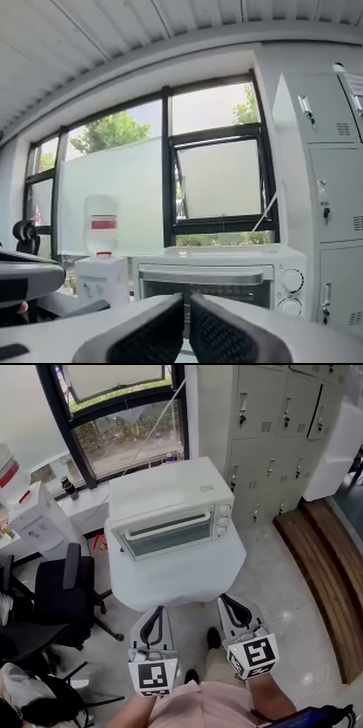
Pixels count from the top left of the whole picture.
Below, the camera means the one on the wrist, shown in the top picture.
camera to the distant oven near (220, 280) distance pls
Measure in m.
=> 0.318
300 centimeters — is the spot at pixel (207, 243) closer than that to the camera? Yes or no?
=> Yes
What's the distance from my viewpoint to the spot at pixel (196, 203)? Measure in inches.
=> 65.1
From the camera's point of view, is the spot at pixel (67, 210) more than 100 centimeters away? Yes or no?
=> Yes
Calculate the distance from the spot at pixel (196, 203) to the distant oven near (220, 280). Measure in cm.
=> 133.8
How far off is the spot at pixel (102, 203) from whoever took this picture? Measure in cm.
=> 121.8
